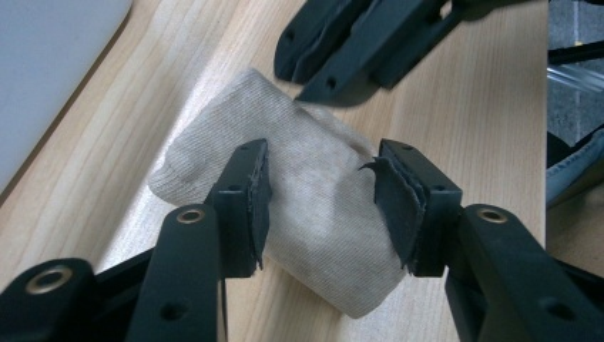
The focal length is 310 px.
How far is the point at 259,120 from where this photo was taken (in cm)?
9.2

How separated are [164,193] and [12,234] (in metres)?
0.071

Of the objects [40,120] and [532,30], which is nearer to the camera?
[40,120]

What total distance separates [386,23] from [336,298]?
0.271 ft

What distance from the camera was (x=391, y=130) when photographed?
0.491 feet

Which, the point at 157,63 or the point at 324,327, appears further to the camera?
the point at 157,63

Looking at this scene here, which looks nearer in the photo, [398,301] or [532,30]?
[398,301]

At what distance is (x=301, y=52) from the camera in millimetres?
83

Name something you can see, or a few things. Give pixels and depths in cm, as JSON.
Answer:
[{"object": "small folded beige cloth", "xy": [314, 207], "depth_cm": 9.6}]

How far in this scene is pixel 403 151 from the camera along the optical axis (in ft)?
0.292

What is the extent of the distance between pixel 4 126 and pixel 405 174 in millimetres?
132

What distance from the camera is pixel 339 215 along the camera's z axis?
95mm

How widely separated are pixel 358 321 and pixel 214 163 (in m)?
0.081

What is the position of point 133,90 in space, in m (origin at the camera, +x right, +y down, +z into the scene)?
(-0.078, -0.037, 0.142)

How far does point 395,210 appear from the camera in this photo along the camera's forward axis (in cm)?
8.3

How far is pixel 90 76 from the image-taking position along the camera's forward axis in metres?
0.141

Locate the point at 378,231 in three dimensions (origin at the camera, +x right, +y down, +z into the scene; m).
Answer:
(0.023, 0.018, 0.093)

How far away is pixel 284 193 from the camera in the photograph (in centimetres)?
9.7
